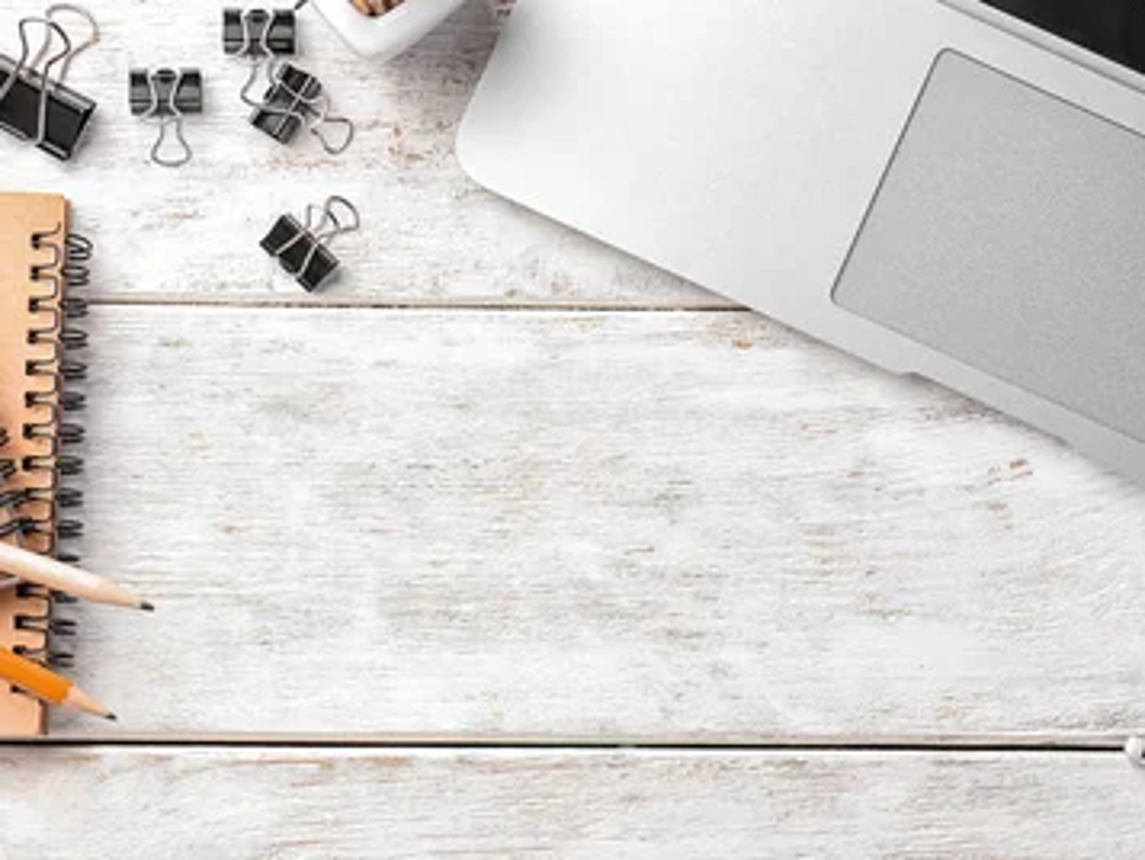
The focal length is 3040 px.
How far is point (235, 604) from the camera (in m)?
0.84
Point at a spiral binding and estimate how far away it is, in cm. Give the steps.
Pixel: (52, 434)
Edge pixels: (43, 662), (59, 229)
Span in the image = sqrt((59 - 43)^2 + (662 - 229)^2) = 433 px
Physical span ≈ 11.7 cm
Depth = focal length * physical span / span in the image = 3040 * 11.7 / 433 = 82.1 cm
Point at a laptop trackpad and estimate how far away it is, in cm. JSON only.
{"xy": [1060, 251], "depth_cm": 82.6}
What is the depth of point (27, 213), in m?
0.82
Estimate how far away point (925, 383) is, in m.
0.84
